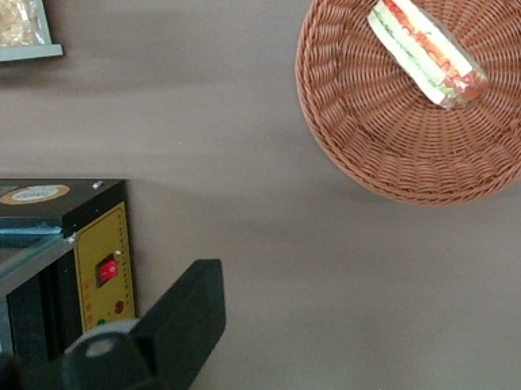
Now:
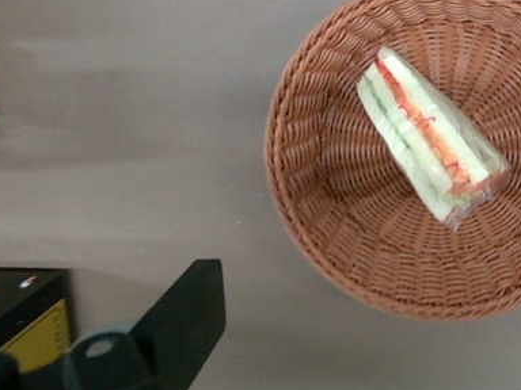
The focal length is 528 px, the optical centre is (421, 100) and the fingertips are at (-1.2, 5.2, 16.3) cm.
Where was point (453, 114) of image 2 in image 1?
[445, 31]
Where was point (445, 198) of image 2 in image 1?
[440, 87]
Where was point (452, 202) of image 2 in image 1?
[445, 90]
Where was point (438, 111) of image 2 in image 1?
[434, 27]
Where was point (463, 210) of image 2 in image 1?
[453, 97]
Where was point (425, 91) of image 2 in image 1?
[423, 14]
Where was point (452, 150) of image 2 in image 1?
[445, 53]
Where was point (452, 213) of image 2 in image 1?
[445, 98]
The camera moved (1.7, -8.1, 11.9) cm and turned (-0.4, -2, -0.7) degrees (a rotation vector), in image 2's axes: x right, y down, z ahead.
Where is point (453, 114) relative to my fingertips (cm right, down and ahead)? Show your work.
Match in image 1: (445, 31)
Lens distortion: small
With the camera's turn undone = (445, 31) rotated by (0.4, 2, 0.7) degrees = (464, 28)
Shift in y = 28 - 114 = -86 px
Pixels from centre = 28 - 100 = -72 px
Depth = (focal length * move down - pixels from centre * move ahead) / shift = (528 * (-8.1) - (-72) * 11.9) / (-86) = (-4276.8 - (-856.8)) / (-86) = -3420 / (-86) = 39.8 cm
Right of the camera = (x - centre x) * depth / focal length = (453 - 421) * 39.8 / 528 = 2.4 cm
Down from the camera = (y - centre y) * depth / focal length = (114 - 100) * 39.8 / 528 = 1.1 cm
From the fingertips = (right, down, depth) - fingertips = (2.4, 1.1, 39.8) - (-1.2, 5.2, 16.3) = (3.6, -4.1, 23.5) cm
Would closing now pinch that exact spot? no
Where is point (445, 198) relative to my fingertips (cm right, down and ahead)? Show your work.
Match in image 1: (440, 87)
Lens distortion: small
With the camera's turn undone = (440, 87) rotated by (0.4, 2, 0.7) degrees = (459, 84)
Shift in y = 84 - 198 = -114 px
Pixels from centre = 84 - 100 = -16 px
Depth = (focal length * move down - pixels from centre * move ahead) / shift = (528 * (-8.1) - (-16) * 11.9) / (-114) = (-4276.8 - (-190.4)) / (-114) = -4086.4 / (-114) = 35.8 cm
Right of the camera = (x - centre x) * depth / focal length = (445 - 421) * 35.8 / 528 = 1.6 cm
Down from the camera = (y - centre y) * depth / focal length = (198 - 100) * 35.8 / 528 = 6.6 cm
From the fingertips = (right, down, depth) - fingertips = (1.6, 6.6, 35.8) - (-1.2, 5.2, 16.3) = (2.8, 1.4, 19.5) cm
Would closing now pinch that exact spot? no
